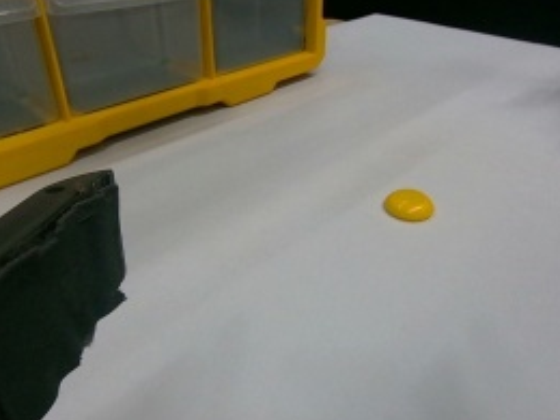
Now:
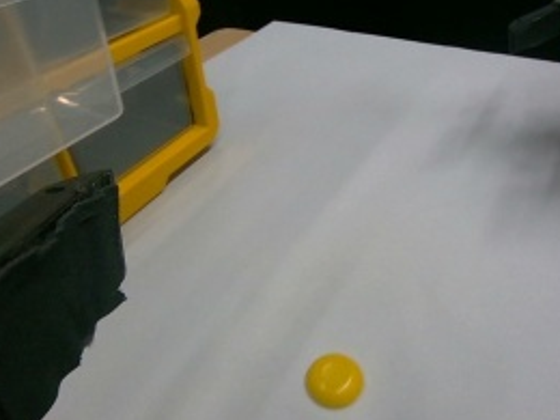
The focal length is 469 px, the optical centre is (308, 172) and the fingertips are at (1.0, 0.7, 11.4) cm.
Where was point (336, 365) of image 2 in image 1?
[411, 195]
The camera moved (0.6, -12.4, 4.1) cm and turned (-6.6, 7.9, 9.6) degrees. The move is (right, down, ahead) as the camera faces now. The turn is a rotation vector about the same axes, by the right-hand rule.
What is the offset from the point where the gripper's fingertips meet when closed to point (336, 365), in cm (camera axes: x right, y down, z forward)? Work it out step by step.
Same point in image 1: (411, 195)
Lens distortion: small
Corrected for the turn = (411, 195) rotated by (6.6, -7.9, -9.6) degrees = (343, 129)
Disparity in y = 129 - 365 = -236 px
Pixels from centre = 129 - 172 = -43 px
Depth = (focal length * move down - pixels from centre * move ahead) / disparity = (469 * (-12.4) - (-43) * 4.1) / (-236) = (-5815.6 - (-176.3)) / (-236) = -5639.3 / (-236) = 23.9 cm
Right of the camera = (x - centre x) * depth / focal length = (336 - 308) * 23.9 / 469 = 1.4 cm
Down from the camera = (y - centre y) * depth / focal length = (365 - 172) * 23.9 / 469 = 9.8 cm
Offset = (right, down, depth) - fingertips = (1.4, 9.8, 23.9) - (1.0, 0.7, 11.4) = (0.4, 9.1, 12.5) cm
Between the fingers? no
